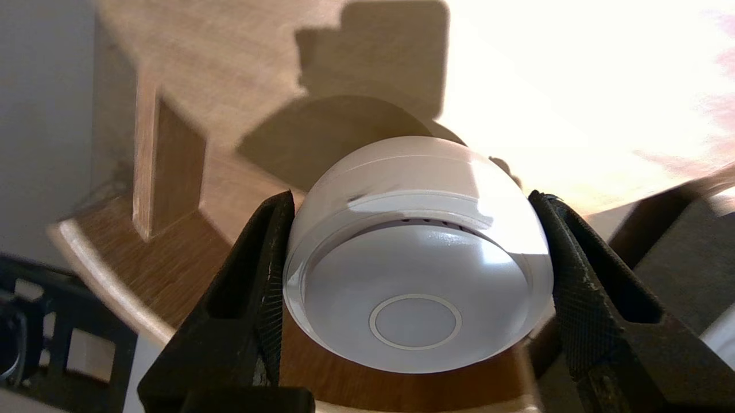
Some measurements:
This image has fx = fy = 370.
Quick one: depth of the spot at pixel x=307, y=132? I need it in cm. Around 19.0cm.
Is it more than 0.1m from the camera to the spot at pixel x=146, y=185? yes
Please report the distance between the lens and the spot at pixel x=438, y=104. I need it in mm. 170mm or so.
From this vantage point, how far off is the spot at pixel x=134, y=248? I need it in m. Around 0.264m.
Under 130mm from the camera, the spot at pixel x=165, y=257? no
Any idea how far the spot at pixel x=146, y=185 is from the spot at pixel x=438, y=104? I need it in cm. Around 19.9cm.
